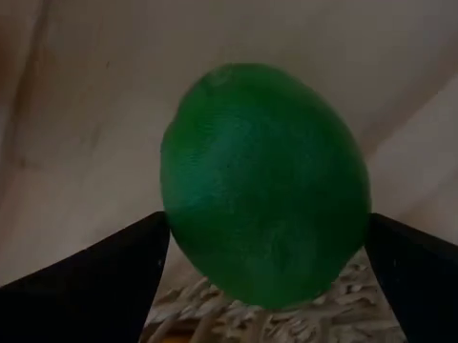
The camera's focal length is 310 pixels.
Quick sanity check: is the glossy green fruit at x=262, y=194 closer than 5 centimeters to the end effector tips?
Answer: yes
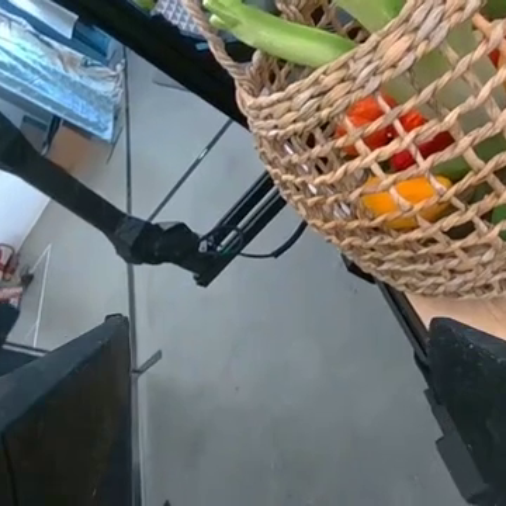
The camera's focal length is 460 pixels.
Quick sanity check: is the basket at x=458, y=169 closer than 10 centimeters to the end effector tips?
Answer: no
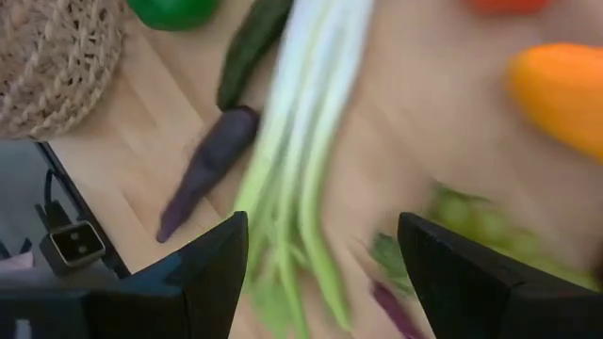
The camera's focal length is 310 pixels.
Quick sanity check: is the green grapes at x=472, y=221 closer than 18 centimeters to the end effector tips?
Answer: yes
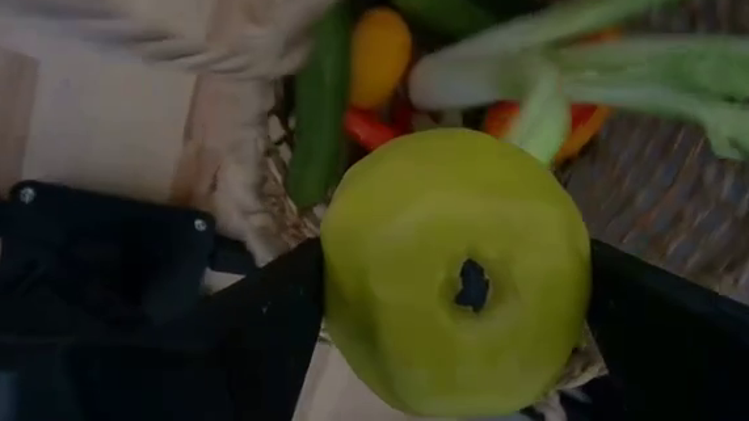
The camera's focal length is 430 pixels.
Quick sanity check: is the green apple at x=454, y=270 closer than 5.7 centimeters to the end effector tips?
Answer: yes
